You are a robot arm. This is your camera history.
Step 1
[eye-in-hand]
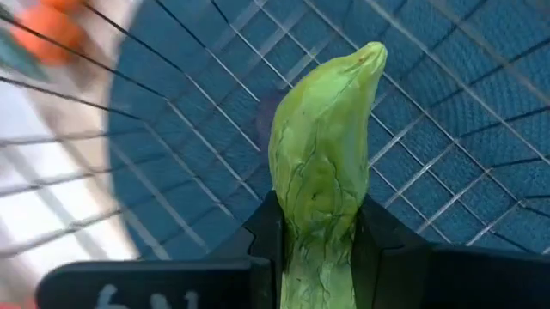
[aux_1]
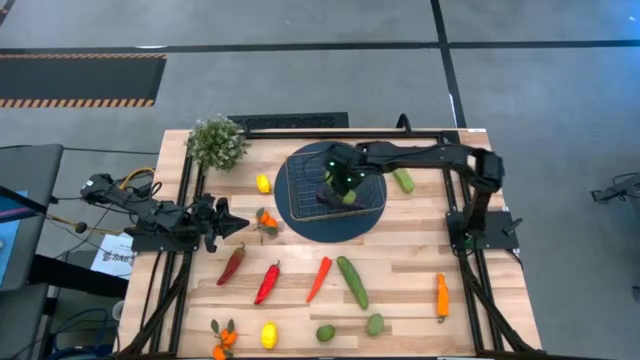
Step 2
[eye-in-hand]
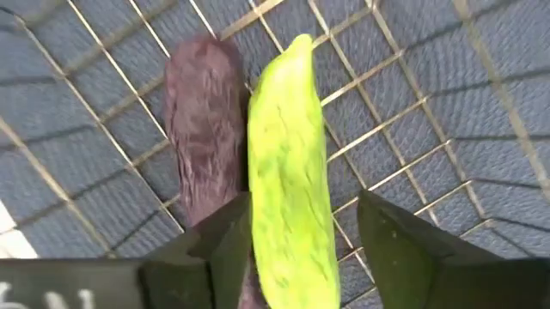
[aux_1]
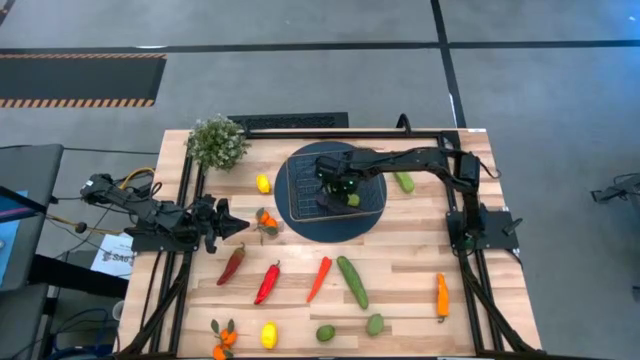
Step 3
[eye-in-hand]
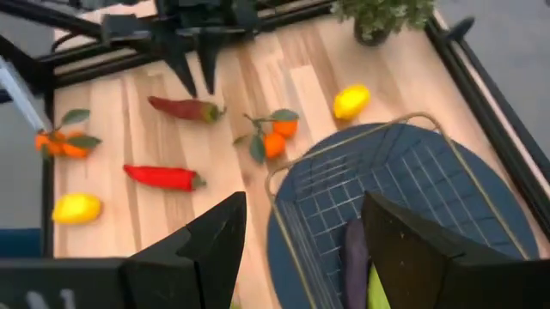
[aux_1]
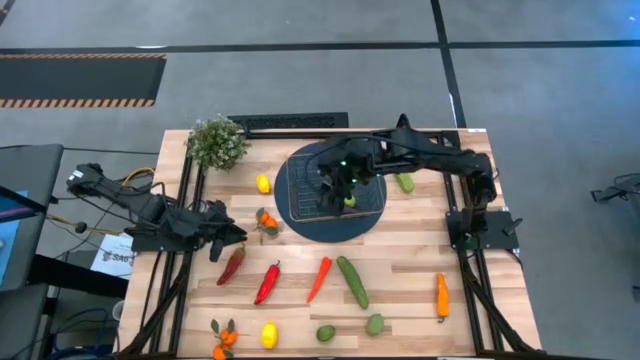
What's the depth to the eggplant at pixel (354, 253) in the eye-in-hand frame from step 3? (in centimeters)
From where the picture was taken, the eggplant at pixel (354, 253) in the eye-in-hand frame from step 3 is about 37.2 cm away.
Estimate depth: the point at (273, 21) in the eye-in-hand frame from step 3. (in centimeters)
Looking through the camera, the point at (273, 21) in the eye-in-hand frame from step 3 is about 55.0 cm away.
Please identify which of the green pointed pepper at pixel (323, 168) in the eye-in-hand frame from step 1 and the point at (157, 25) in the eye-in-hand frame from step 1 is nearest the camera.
Between the green pointed pepper at pixel (323, 168) in the eye-in-hand frame from step 1 and the point at (157, 25) in the eye-in-hand frame from step 1, the one more in the foreground is the green pointed pepper at pixel (323, 168) in the eye-in-hand frame from step 1.
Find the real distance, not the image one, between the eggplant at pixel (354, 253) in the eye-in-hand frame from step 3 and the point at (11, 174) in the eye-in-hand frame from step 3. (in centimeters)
From the eggplant at pixel (354, 253) in the eye-in-hand frame from step 3 to the point at (11, 174) in the eye-in-hand frame from step 3 it is 59.3 cm.
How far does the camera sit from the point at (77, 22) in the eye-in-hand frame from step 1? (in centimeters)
The camera is separated from the point at (77, 22) in the eye-in-hand frame from step 1 by 22.4 cm.
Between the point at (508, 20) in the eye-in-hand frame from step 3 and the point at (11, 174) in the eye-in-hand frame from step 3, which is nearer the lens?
Of the point at (11, 174) in the eye-in-hand frame from step 3 and the point at (508, 20) in the eye-in-hand frame from step 3, the camera is closer to the point at (11, 174) in the eye-in-hand frame from step 3.
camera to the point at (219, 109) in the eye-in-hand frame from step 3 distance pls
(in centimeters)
The camera sees the point at (219, 109) in the eye-in-hand frame from step 3 at a depth of 50.6 cm.
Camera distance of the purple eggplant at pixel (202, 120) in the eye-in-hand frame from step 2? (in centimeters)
The purple eggplant at pixel (202, 120) in the eye-in-hand frame from step 2 has a depth from the camera of 12.2 cm.
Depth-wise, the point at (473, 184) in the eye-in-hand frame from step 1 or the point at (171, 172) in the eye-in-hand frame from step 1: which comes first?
Looking at the point at (473, 184) in the eye-in-hand frame from step 1 and the point at (171, 172) in the eye-in-hand frame from step 1, what sits nearer the lens is the point at (473, 184) in the eye-in-hand frame from step 1.
